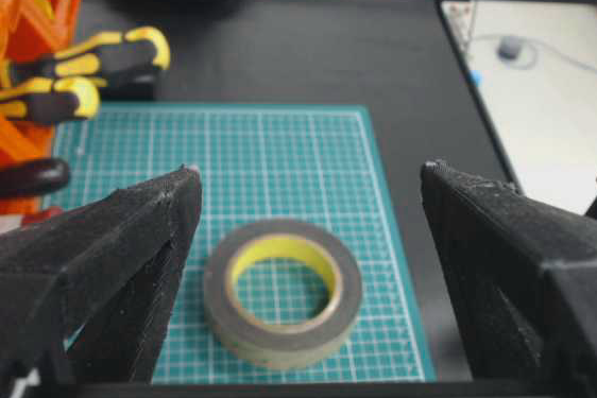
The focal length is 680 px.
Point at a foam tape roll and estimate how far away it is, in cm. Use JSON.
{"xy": [274, 346], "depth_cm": 45.9}
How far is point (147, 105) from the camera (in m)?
0.637
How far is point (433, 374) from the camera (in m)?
0.486
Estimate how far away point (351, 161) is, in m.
0.625
